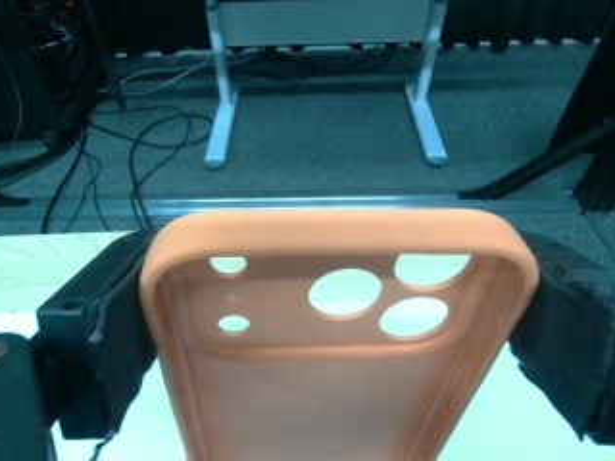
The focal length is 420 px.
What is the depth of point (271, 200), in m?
1.306
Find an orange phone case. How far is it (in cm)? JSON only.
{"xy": [300, 383], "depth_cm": 9.9}
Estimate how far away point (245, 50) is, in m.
1.942
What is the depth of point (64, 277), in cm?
35.4
